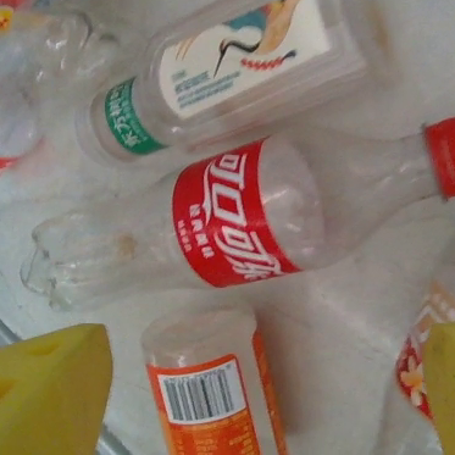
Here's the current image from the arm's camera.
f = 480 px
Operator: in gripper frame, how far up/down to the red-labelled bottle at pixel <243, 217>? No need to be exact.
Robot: You'd move 3 cm down.
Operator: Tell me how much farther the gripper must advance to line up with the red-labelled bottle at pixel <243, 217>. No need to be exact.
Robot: That'd be 10 cm.
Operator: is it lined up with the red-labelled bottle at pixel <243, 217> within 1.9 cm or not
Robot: no
